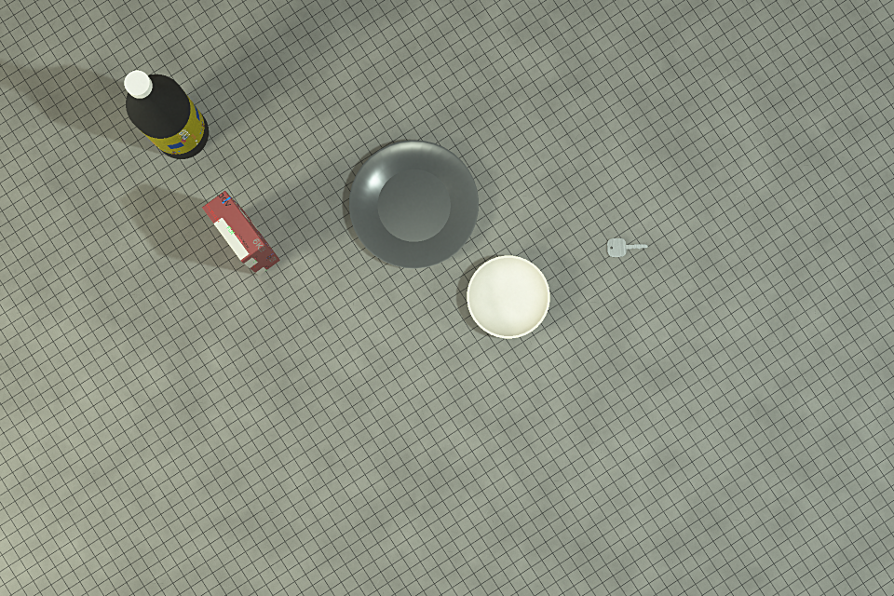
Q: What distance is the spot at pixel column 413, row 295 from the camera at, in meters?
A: 2.03
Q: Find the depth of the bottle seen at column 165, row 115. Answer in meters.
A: 1.84
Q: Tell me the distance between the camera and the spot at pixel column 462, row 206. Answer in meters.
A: 2.03
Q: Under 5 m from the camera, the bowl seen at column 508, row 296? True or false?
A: True
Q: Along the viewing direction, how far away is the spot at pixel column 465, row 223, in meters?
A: 2.03
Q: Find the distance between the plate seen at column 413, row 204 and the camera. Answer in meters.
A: 2.04
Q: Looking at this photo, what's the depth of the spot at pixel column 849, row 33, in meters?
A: 2.06
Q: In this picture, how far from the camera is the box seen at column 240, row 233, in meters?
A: 1.86
